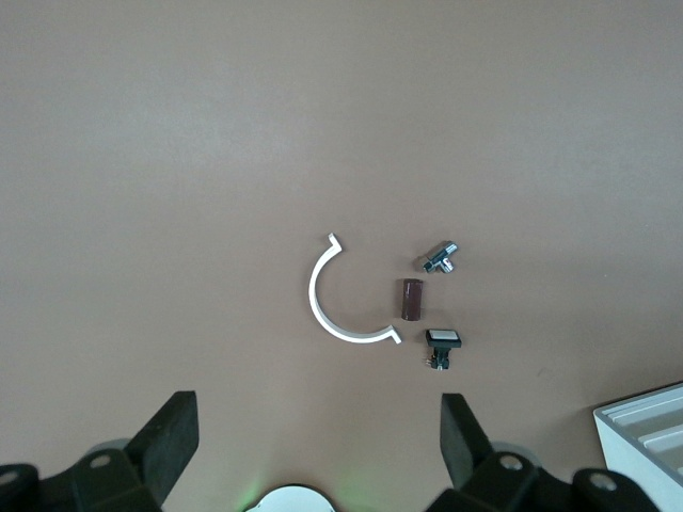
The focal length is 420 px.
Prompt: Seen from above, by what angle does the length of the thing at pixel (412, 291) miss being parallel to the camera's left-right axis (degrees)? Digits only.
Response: 90

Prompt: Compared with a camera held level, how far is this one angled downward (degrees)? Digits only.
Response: 80

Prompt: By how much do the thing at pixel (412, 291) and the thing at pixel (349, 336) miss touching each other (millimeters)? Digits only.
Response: 21

